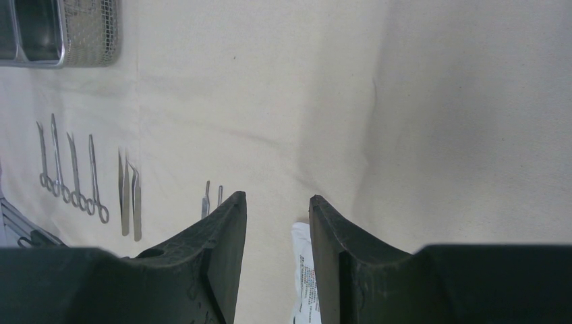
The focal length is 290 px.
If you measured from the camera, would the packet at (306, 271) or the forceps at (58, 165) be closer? The packet
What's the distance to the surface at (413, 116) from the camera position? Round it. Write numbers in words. Twenty centimetres
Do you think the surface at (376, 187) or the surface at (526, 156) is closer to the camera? The surface at (526, 156)
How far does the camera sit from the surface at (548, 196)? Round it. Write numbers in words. Seventeen centimetres
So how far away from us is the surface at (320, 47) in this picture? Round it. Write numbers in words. Twenty-three centimetres
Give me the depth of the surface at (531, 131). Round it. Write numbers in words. Seventeen centimetres
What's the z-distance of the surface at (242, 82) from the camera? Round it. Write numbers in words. Twenty-seven centimetres
